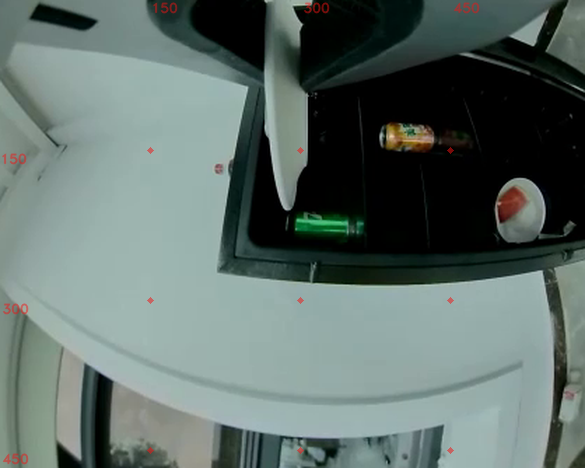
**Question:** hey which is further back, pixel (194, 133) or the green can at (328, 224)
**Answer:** Pixel (194, 133).

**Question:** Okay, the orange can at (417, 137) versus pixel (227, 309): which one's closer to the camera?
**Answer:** The orange can at (417, 137).

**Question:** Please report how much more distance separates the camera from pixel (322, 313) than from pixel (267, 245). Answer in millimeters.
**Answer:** 294mm.

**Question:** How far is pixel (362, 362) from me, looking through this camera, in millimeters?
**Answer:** 508mm.

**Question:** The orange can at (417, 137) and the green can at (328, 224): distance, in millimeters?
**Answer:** 276mm.

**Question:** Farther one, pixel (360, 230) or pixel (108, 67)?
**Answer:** Pixel (108, 67).

